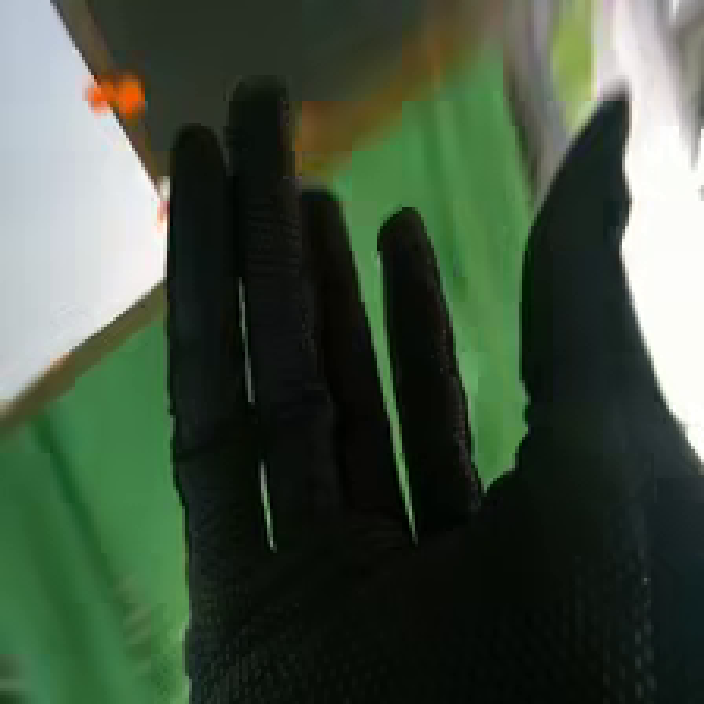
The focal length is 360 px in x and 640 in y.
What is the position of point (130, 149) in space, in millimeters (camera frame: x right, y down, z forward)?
(-141, -71, 221)

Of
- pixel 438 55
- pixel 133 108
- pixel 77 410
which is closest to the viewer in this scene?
pixel 133 108

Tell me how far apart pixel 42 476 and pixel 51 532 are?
104 millimetres

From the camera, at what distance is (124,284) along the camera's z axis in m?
0.328

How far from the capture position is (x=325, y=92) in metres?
0.325

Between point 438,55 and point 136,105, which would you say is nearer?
point 136,105

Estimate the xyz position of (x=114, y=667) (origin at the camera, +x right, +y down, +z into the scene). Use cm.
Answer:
(-78.2, 58.2, 114.3)

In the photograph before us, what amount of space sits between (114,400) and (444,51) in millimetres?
1201

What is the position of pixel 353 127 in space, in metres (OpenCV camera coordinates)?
(-0.002, -0.144, 0.409)

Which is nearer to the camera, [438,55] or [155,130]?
[155,130]

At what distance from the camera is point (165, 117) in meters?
0.223

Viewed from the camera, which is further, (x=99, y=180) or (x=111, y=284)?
(x=111, y=284)

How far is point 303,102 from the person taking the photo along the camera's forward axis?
1.025 feet

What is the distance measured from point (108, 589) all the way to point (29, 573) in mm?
210

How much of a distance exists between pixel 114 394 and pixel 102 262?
1061 mm

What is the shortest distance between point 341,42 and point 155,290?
24.5 centimetres

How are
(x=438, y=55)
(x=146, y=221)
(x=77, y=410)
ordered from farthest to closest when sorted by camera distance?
(x=77, y=410) → (x=438, y=55) → (x=146, y=221)

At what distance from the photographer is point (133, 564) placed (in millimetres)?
1172

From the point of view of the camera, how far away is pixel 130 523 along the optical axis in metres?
1.171

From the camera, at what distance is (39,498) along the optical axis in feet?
3.565

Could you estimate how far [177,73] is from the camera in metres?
0.208

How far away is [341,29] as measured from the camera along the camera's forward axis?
27.9cm

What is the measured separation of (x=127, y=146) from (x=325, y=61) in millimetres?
152
